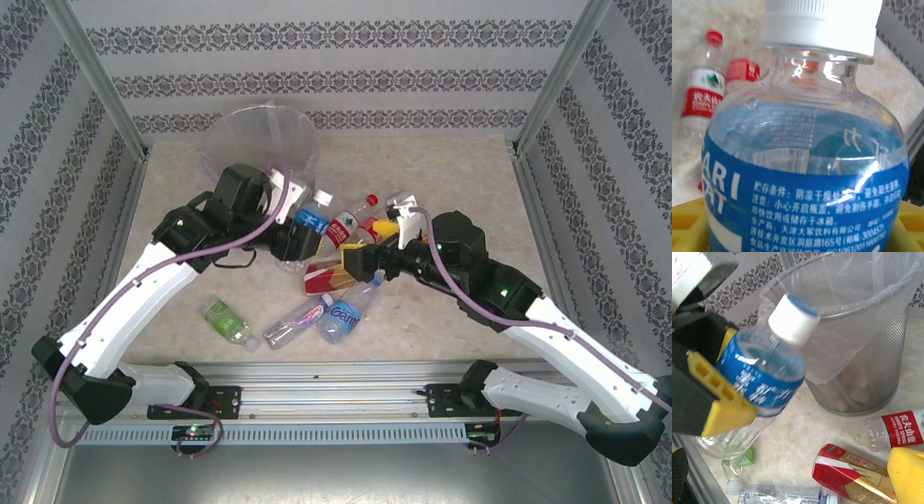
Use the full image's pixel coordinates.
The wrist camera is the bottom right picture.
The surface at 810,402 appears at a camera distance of 21.3 in.
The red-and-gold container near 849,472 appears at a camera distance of 12.9 in.
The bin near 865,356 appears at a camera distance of 13.3 in.
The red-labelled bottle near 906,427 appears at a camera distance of 14.3 in.
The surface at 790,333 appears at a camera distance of 5.7 in.
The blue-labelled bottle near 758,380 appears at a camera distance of 5.5 in.
